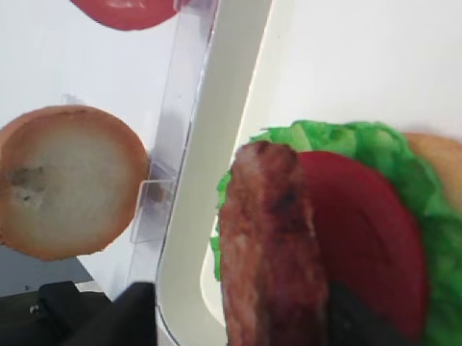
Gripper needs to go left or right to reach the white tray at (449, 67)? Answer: Right.
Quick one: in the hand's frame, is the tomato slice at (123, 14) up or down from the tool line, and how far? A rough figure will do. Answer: 7 cm up.
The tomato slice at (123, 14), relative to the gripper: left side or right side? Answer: Left.
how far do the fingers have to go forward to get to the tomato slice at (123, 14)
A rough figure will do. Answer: 14 cm.
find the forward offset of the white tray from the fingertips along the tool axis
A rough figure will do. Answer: 6 cm.
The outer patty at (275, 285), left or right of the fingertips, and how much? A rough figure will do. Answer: 1 cm right.
